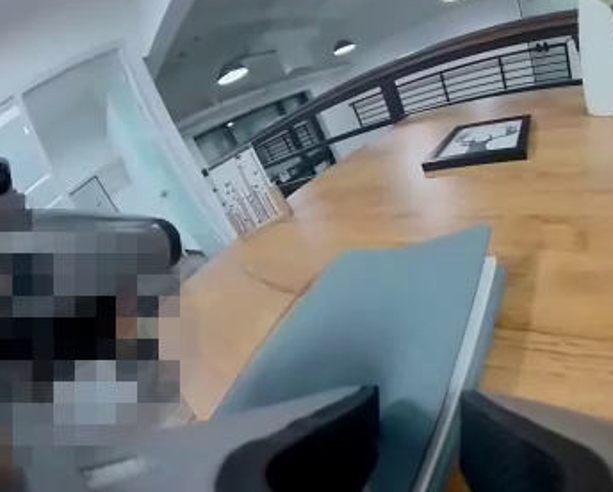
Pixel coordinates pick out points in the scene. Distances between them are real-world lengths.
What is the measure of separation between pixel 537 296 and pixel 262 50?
5.68 meters

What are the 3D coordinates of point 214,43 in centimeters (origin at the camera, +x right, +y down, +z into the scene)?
(-171.5, -319.3, 404.4)

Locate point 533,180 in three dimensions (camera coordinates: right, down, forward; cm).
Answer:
(22.6, -7.3, 20.5)

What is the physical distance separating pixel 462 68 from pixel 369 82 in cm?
512.5

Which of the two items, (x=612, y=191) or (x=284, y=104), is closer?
(x=612, y=191)

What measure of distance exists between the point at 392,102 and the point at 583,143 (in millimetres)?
972

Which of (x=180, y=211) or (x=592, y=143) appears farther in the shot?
(x=180, y=211)

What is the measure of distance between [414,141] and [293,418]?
1.948ft

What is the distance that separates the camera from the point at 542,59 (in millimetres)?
3232

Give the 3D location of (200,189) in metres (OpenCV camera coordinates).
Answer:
(-0.981, -0.501, 2.570)

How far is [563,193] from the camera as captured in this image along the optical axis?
0.17 metres

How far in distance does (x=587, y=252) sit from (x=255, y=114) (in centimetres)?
626.1

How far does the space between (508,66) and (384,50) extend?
2715mm

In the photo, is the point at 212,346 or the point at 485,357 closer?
the point at 485,357

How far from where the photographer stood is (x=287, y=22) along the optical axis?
14.034ft

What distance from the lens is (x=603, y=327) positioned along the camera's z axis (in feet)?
0.25

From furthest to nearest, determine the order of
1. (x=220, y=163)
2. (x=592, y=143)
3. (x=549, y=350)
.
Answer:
1. (x=220, y=163)
2. (x=592, y=143)
3. (x=549, y=350)

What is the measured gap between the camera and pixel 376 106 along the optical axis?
597.4 cm

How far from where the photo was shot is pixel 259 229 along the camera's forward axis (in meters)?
0.52

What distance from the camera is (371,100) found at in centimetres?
584.0

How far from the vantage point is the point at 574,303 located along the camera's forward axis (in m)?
0.10

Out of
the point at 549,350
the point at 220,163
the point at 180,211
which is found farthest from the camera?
the point at 180,211

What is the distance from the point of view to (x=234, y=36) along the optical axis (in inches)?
161.60
